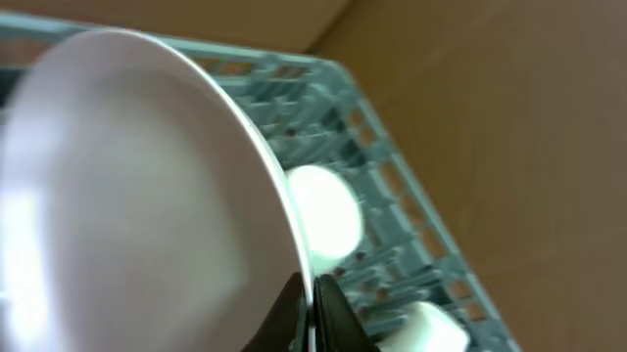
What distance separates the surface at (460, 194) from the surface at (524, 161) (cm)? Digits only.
11.1
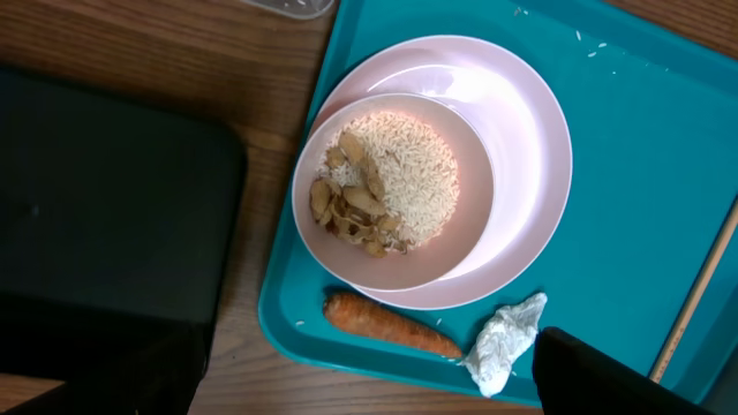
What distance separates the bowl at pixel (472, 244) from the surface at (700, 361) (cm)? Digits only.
29.2
